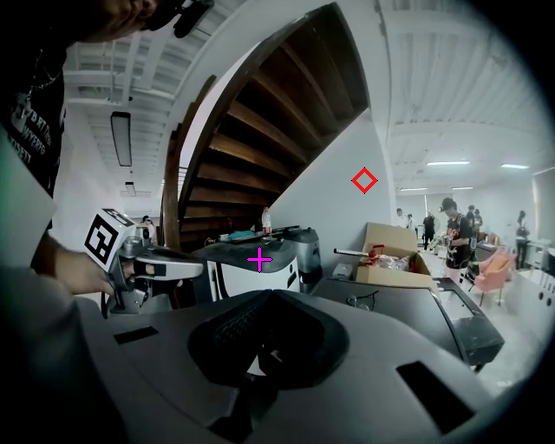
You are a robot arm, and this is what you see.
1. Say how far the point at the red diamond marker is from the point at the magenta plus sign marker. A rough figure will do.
1480 mm.
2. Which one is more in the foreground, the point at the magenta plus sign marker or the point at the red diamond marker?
The point at the magenta plus sign marker.
